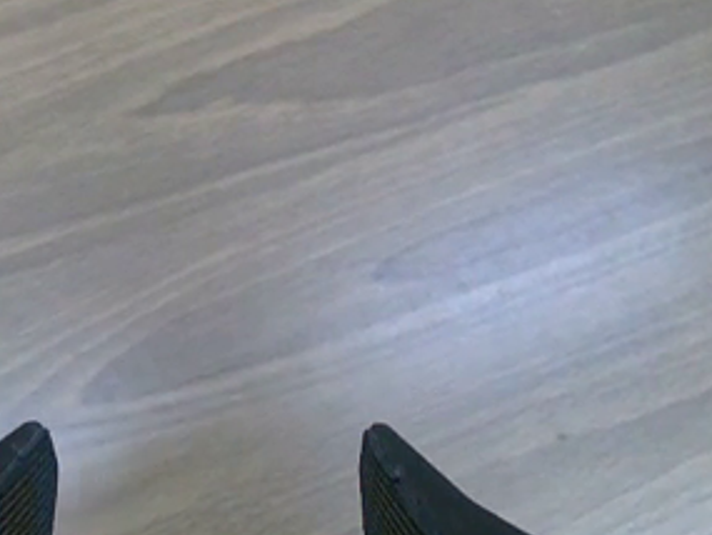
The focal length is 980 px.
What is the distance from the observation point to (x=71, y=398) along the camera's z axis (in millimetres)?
276

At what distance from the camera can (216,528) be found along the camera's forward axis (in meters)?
0.28

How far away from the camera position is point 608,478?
0.31m

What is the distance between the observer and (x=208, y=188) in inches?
11.75

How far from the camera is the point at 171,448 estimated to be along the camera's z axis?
10.99 inches

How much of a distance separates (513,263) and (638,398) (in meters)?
0.06

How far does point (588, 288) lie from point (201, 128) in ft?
0.43

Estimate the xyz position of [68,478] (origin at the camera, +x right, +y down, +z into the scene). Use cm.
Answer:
(-8.3, 6.1, 27.1)

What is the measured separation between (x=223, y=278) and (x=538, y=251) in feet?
0.33

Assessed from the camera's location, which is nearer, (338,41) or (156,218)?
(156,218)

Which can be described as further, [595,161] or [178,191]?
[595,161]

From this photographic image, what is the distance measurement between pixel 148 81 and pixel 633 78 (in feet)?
0.52

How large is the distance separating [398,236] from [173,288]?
7.2 centimetres

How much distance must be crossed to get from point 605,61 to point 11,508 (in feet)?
0.89

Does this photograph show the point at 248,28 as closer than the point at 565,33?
Yes

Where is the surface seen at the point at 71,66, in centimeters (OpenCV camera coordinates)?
(-8.8, -6.2, 29.7)

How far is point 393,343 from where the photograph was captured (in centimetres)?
30.0

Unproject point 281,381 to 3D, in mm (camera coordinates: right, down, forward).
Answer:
(-23, 34, 290)

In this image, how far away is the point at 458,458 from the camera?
0.30m

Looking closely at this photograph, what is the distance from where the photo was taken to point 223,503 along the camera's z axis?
0.916ft

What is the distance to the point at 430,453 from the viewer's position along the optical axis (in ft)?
0.97
